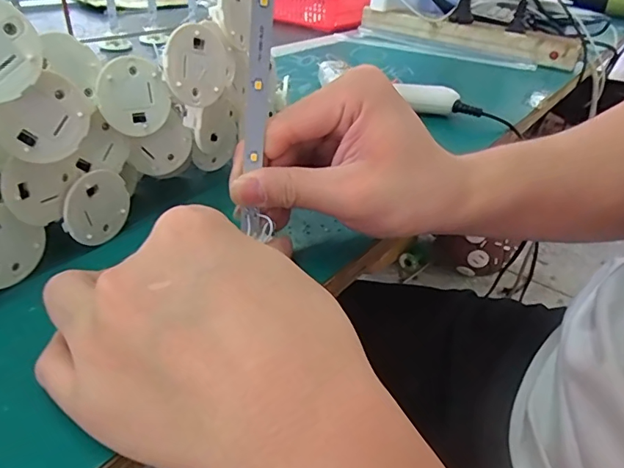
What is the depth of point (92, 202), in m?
0.25
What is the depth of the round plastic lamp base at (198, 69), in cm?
24.2
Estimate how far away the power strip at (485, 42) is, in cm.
71.5
